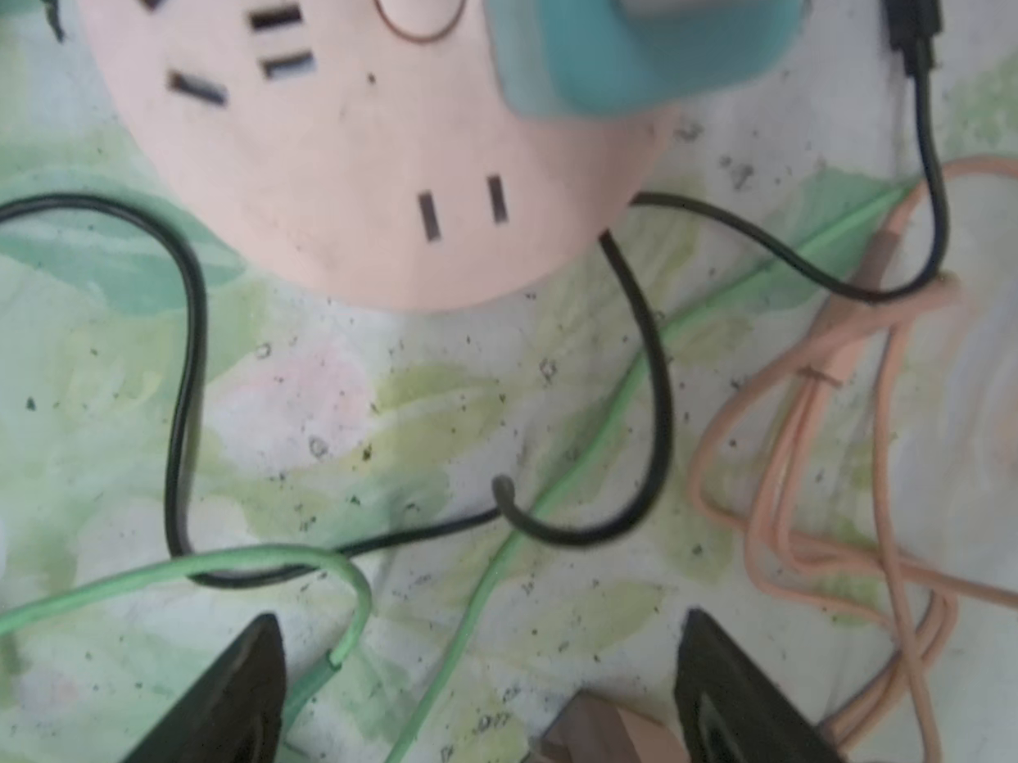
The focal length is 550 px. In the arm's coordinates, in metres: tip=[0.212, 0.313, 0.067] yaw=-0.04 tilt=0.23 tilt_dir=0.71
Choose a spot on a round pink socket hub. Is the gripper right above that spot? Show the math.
Round pink socket hub: at (358, 150)
Going straight down, the gripper lands at: (438, 465)
Offset right in the picture: about -0.015 m
Offset up in the picture: about 0.074 m
Picture right, in the arm's axes = (cos(yaw), sin(yaw)) = (cos(-0.04), sin(-0.04)) = (0.999, -0.040)
Picture up, in the arm's axes = (-sin(yaw), cos(yaw)) = (0.040, 0.999)
Move = offset right * picture right + offset up * picture up = -0.015 * (0.999, -0.040) + 0.074 * (0.040, 0.999) = (-0.012, 0.075) m
Goal = tip + move = (0.212, 0.313) + (-0.012, 0.075) = (0.200, 0.388) m
Length of the move = sqrt((-0.012)^2 + 0.075^2) = 0.076 m
Lined up (within 0.02 m)? 0.076 >= 0.02, so no
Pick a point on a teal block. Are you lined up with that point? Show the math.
Teal block: at (630, 4)
Going straight down, the gripper lands at: (438, 465)
Offset right in the picture: about 0.011 m
Offset up in the picture: about 0.086 m
Picture right, in the arm's axes = (cos(yaw), sin(yaw)) = (cos(-0.04), sin(-0.04)) = (0.999, -0.040)
Picture up, in the arm's axes = (-sin(yaw), cos(yaw)) = (0.040, 0.999)
Move = offset right * picture right + offset up * picture up = 0.011 * (0.999, -0.040) + 0.086 * (0.040, 0.999) = (0.014, 0.085) m
Goal = tip + move = (0.212, 0.313) + (0.014, 0.085) = (0.226, 0.398) m
Length of the move = sqrt(0.014^2 + 0.085^2) = 0.086 m
Lined up (within 0.02 m)? 0.086 >= 0.02, so no
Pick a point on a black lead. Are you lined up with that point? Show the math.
Black lead: at (196, 357)
Going straight down, the gripper lands at: (438, 465)
Offset right in the picture: about -0.053 m
Offset up in the picture: about 0.033 m
Picture right, in the arm's axes = (cos(yaw), sin(yaw)) = (cos(-0.04), sin(-0.04)) = (0.999, -0.040)
Picture up, in the arm's axes = (-sin(yaw), cos(yaw)) = (0.040, 0.999)
Move = offset right * picture right + offset up * picture up = -0.053 * (0.999, -0.040) + 0.033 * (0.040, 0.999) = (-0.052, 0.035) m
Goal = tip + move = (0.212, 0.313) + (-0.052, 0.035) = (0.160, 0.348) m
Length of the move = sqrt((-0.052)^2 + 0.035^2) = 0.063 m
Lined up (within 0.02 m)? 0.063 >= 0.02, so no
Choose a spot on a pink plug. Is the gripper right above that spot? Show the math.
Pink plug: at (599, 753)
Going straight down, the gripper lands at: (438, 465)
Offset right in the picture: about 0.046 m
Offset up in the picture: about -0.088 m
Picture right, in the arm's axes = (cos(yaw), sin(yaw)) = (cos(-0.04), sin(-0.04)) = (0.999, -0.040)
Picture up, in the arm's axes = (-sin(yaw), cos(yaw)) = (0.040, 0.999)
Move = offset right * picture right + offset up * picture up = 0.046 * (0.999, -0.040) + (-0.088) * (0.040, 0.999) = (0.042, -0.090) m
Goal = tip + move = (0.212, 0.313) + (0.042, -0.090) = (0.254, 0.223) m
Length of the move = sqrt(0.042^2 + (-0.090)^2) = 0.099 m
Lined up (within 0.02 m)? 0.099 >= 0.02, so no
